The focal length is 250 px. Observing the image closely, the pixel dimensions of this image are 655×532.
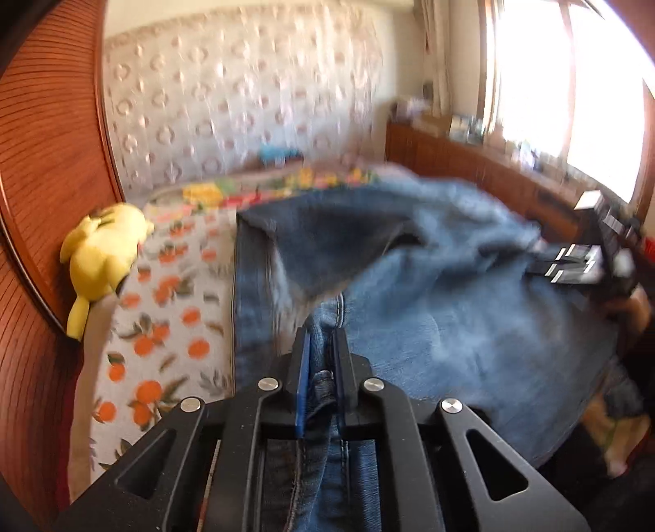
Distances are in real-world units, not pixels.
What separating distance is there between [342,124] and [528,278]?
200.7 centimetres

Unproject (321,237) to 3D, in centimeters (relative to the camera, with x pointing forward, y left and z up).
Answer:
(27.1, 0.0, 4.0)

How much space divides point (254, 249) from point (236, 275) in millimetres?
39

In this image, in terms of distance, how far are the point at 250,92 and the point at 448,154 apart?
150.1 centimetres

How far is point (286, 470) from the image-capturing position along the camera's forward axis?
0.384 ft

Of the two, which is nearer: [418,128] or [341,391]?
[341,391]

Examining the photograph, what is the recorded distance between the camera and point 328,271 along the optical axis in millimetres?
243

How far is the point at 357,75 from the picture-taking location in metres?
1.587

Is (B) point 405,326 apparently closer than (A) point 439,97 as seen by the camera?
Yes

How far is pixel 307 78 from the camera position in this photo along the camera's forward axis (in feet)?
4.984

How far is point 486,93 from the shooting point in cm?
121.4

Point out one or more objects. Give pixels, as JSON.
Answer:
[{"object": "window", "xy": [593, 102]}]

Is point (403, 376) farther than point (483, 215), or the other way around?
point (483, 215)

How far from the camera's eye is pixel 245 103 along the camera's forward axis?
151.0 cm

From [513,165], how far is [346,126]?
1.352 metres

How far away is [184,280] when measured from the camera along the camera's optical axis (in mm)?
250

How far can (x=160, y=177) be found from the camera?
5.194 ft

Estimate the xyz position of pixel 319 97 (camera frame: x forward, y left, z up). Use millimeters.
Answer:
(1646, 16, 1395)
